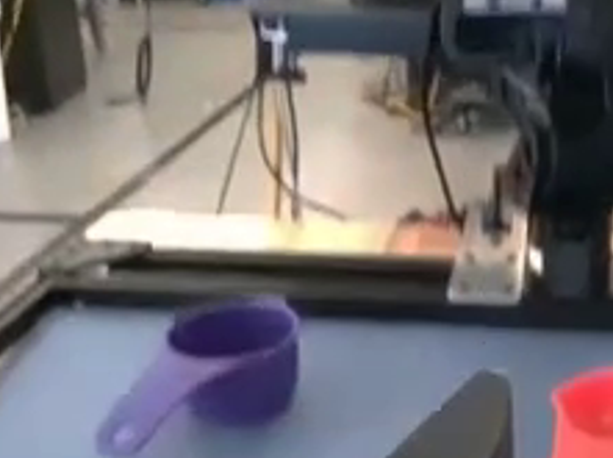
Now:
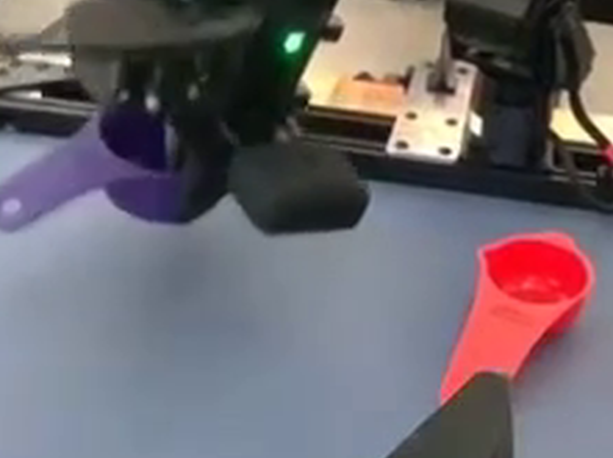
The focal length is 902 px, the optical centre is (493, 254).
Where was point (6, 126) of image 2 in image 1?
[75, 303]
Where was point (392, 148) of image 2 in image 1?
[454, 292]
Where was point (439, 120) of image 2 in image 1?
[499, 258]
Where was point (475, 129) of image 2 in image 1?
[535, 264]
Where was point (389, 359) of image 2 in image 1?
out of view
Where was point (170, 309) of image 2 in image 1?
out of view
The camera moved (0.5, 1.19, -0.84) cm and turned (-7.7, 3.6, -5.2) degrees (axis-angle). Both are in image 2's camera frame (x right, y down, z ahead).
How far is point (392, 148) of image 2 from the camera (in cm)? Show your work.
Match in image 1: (454, 292)
Lens distortion: small
Without the rotation = (454, 292) rotated by (7.7, -3.6, 5.2) degrees = (399, 164)
Disparity in y = 164 - 148 = 16 px
Pixels from centre = 164 - 254 = -90 px
Depth = (focal length * move down - pixels from centre * move ahead) / disparity = (902 * 1.19 - (-90) * (-0.84)) / 16 = (1073.38 - 75.6) / 16 = 997.78 / 16 = 62.4 cm
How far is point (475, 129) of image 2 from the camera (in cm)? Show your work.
Match in image 1: (535, 264)
Lens distortion: small
Without the rotation = (535, 264) rotated by (7.7, -3.6, 5.2) degrees = (483, 144)
Disparity in y = 144 - 129 = 15 px
Pixels from centre = 144 - 254 = -110 px
Depth = (focal length * move down - pixels from centre * move ahead) / disparity = (902 * 1.19 - (-110) * (-0.84)) / 15 = (1073.38 - 92.4) / 15 = 980.98 / 15 = 65.4 cm
